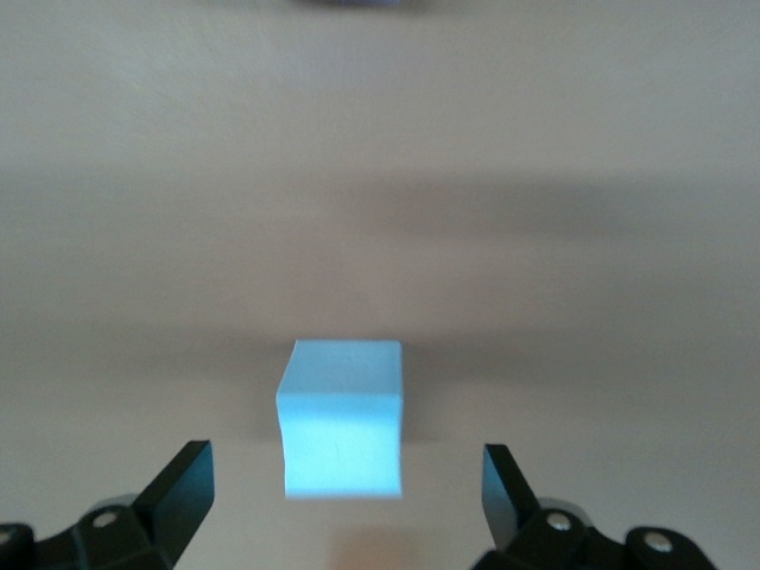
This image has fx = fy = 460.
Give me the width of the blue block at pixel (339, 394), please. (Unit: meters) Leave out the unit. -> 0.058
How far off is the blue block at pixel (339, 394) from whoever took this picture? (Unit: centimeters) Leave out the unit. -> 22.5
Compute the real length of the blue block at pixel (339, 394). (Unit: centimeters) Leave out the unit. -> 8.4
